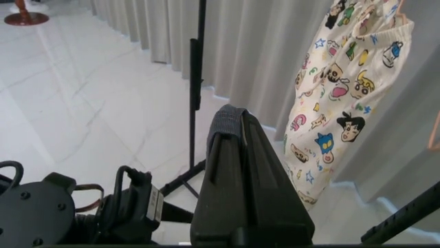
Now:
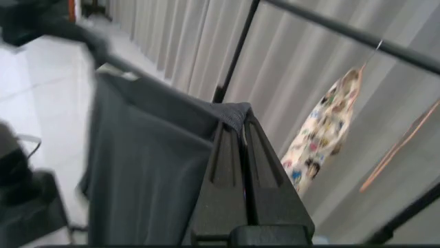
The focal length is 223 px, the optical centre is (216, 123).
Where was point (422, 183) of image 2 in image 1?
out of view
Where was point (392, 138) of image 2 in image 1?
[422, 52]
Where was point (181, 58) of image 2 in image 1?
[153, 20]
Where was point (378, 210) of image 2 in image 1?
[410, 141]
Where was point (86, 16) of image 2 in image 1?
[38, 1]
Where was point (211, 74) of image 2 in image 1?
[189, 31]
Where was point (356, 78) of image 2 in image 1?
out of view
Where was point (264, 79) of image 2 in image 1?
[250, 20]
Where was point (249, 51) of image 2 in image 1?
out of view
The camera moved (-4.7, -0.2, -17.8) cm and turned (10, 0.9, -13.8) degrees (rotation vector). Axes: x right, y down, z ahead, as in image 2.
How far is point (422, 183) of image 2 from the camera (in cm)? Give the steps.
In image 1: out of view, so can't triangulate
Estimated depth: about 92.4 cm
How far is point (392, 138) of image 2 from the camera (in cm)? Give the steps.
In image 1: (422, 52)
Lens distortion: too large to triangulate
Estimated depth: about 98.9 cm
